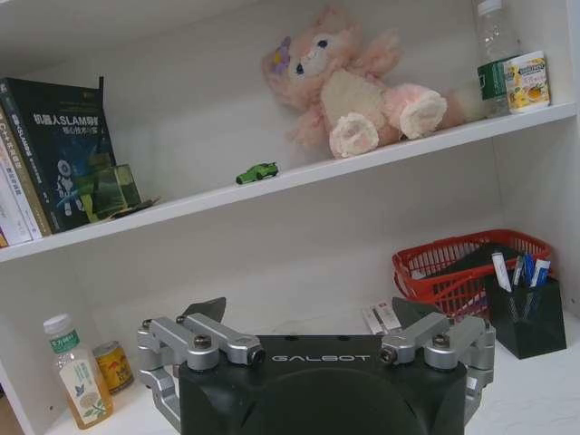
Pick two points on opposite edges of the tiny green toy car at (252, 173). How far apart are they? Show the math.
True size ≈ 7.7 cm
Edges: (235, 178), (278, 167)
Apparent size = √((278 - 235)² + (178 - 167)²) = 44 px
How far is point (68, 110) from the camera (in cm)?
65.7
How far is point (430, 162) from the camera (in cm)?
72.7
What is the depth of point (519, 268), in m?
0.555
